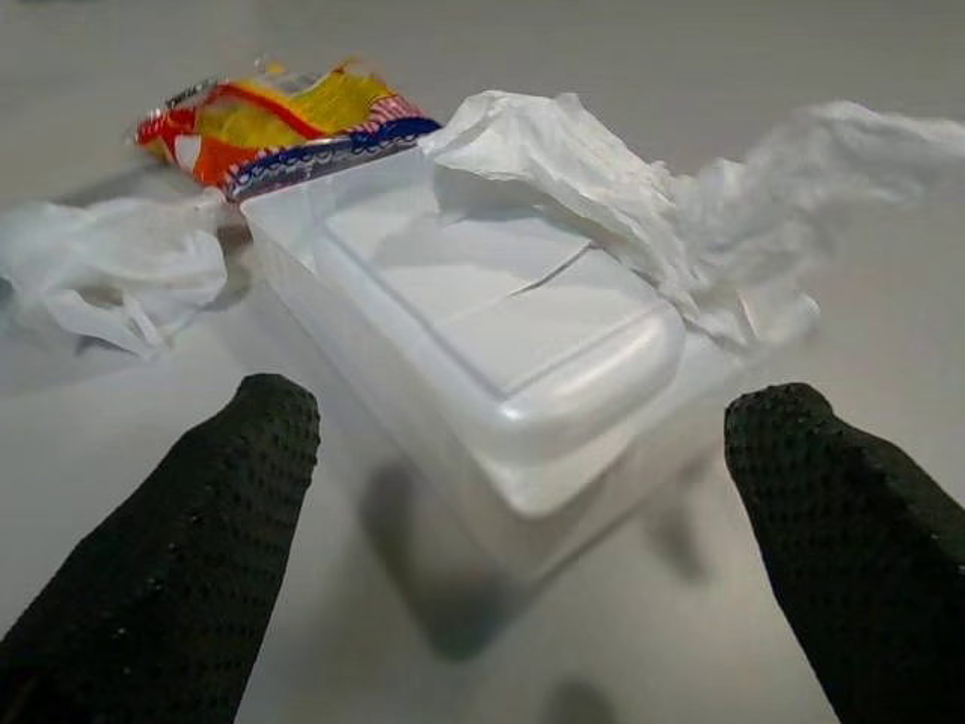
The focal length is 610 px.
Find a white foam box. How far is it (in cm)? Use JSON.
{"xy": [531, 373], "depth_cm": 13.7}
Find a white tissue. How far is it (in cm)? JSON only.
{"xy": [122, 270], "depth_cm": 17.8}
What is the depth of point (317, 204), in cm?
19.4
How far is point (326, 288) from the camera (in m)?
0.166
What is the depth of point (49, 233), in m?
0.174
